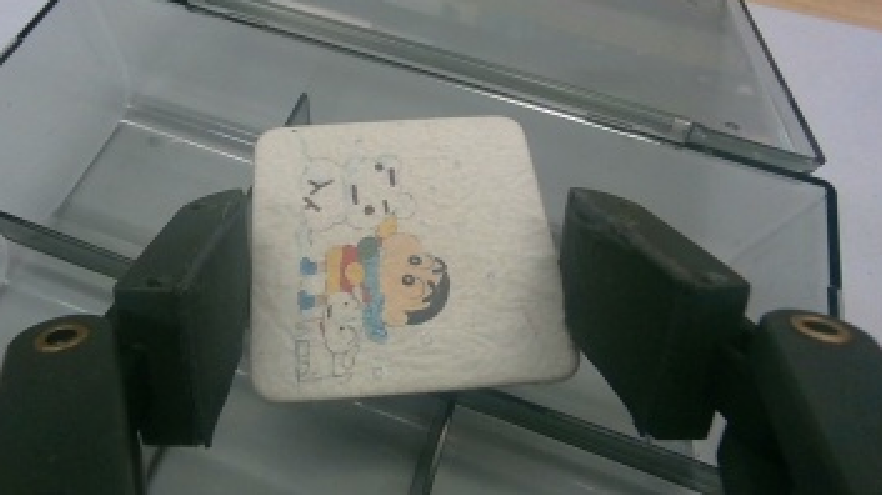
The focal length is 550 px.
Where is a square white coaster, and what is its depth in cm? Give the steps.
Location: (408, 283)
Edges: (253, 267), (552, 245)
Apparent span = sqrt((552 - 253)**2 + (267 - 245)**2) = 300 px
Real span ~ 5.1 cm
Distance = focal length * real span / apparent span = 550 * 5.1 / 300 = 9.3 cm
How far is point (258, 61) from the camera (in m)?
0.144
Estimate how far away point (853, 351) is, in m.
0.062
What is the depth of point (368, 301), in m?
0.088
